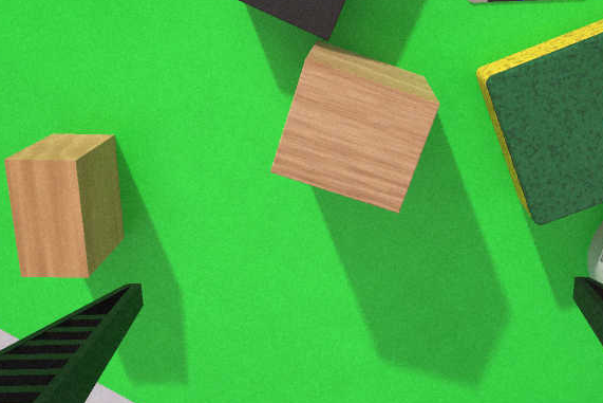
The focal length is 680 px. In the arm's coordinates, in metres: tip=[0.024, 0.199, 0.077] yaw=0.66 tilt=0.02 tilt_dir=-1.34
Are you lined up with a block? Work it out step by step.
Block: pixel (356, 127)
Spot straight below the gripper: (360, 155)
Error right in the picture ≈ -0.001 m
Error up in the picture ≈ 0.011 m
Picture right, in the arm's axes = (cos(yaw), sin(yaw)) = (cos(0.66), sin(0.66)) = (0.790, 0.613)
Picture up, in the arm's axes = (-sin(yaw), cos(yaw)) = (-0.613, 0.790)
Move = error right × picture right + error up × picture up = -0.001 × (0.790, 0.613) + 0.011 × (-0.613, 0.790) = (-0.008, 0.008) m
Target = tip + move = (0.024, 0.199) + (-0.008, 0.008) = (0.016, 0.207) m
Distance to move = √((-0.008)² + 0.008²) = 0.011 m
Lined up (within 0.02 m)? 0.011 < 0.02, so yes
